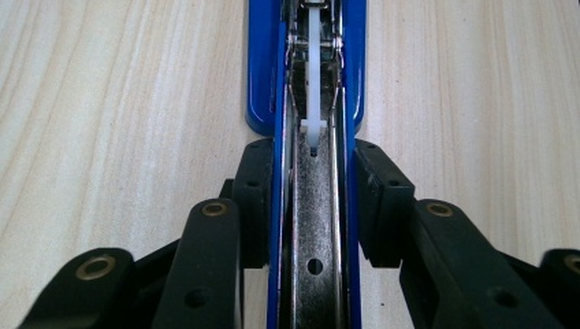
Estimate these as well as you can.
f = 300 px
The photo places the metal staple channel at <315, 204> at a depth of 7.9 cm.
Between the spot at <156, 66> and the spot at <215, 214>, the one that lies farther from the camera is the spot at <156, 66>.
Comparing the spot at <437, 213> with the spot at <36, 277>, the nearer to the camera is the spot at <437, 213>.
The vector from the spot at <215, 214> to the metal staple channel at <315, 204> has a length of 2.7 cm.
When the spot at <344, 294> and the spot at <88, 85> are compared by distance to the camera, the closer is the spot at <344, 294>.
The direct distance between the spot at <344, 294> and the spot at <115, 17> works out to 15.3 cm.
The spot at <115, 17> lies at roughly 13.8 cm from the camera.
